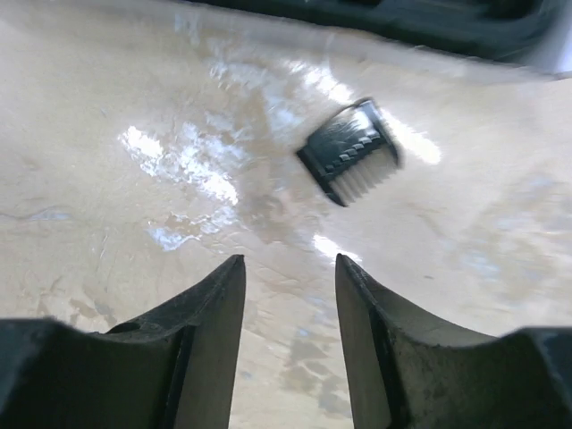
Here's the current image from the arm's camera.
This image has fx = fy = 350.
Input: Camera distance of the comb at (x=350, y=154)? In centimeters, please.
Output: 19.8 cm
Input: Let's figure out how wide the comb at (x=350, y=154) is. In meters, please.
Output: 0.048 m
